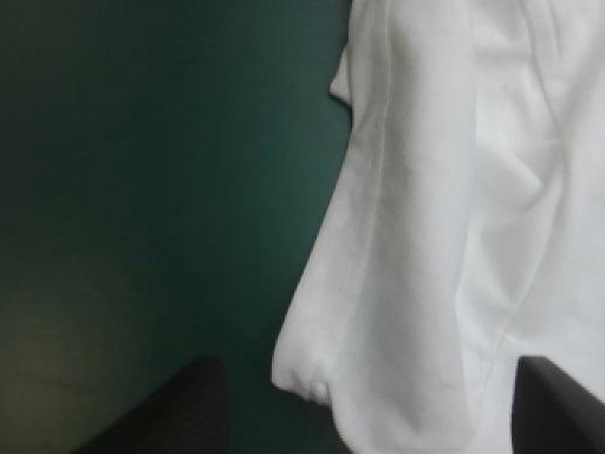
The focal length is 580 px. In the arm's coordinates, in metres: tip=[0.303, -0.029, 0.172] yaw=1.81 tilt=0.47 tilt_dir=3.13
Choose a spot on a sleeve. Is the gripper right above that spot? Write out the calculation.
Sleeve: pixel (368, 347)
Spot straight below the gripper: (345, 358)
Offset right in the image ~ 0.008 m
Offset up in the image ~ 0.003 m
Image right, in the arm's axes = (cos(yaw), sin(yaw)) = (cos(1.81), sin(1.81)) = (-0.237, 0.972)
Image up, in the arm's axes = (-sin(yaw), cos(yaw)) = (-0.972, -0.237)
Move = offset right * image right + offset up * image up = 0.008 * (-0.237, 0.972) + 0.003 * (-0.972, -0.237) = (-0.005, 0.007) m
Goal = tip + move = (0.303, -0.029) + (-0.005, 0.007) = (0.298, -0.022) m
Length of the move = sqrt((-0.005)**2 + 0.007**2) = 0.009 m
Lined up (within 0.02 m)? 0.009 < 0.02, so yes
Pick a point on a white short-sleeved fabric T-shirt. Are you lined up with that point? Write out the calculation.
White short-sleeved fabric T-shirt: pixel (544, 193)
Spot straight below the gripper: (345, 358)
Offset right in the image ~ 0.076 m
Offset up in the image ~ 0.058 m
Image right, in the arm's axes = (cos(yaw), sin(yaw)) = (cos(1.81), sin(1.81)) = (-0.237, 0.972)
Image up, in the arm's axes = (-sin(yaw), cos(yaw)) = (-0.972, -0.237)
Move = offset right * image right + offset up * image up = 0.076 * (-0.237, 0.972) + 0.058 * (-0.972, -0.237) = (-0.074, 0.060) m
Goal = tip + move = (0.303, -0.029) + (-0.074, 0.060) = (0.229, 0.031) m
Length of the move = sqrt((-0.074)**2 + 0.060**2) = 0.095 m
Lined up (within 0.02 m)? 0.095 >= 0.02, so no
